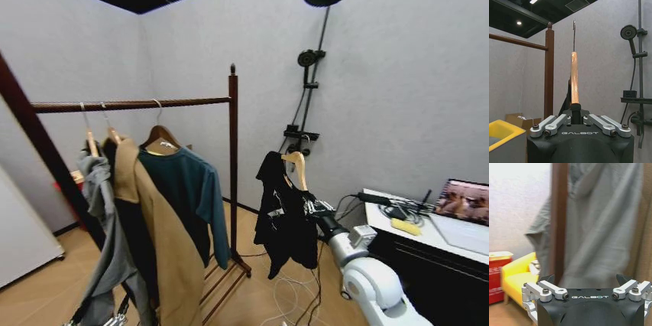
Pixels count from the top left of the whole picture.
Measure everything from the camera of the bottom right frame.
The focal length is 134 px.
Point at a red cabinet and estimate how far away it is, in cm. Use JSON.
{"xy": [489, 281], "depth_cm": 159.2}
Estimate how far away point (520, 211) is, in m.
1.91
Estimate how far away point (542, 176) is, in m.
2.06
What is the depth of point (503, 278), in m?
1.62
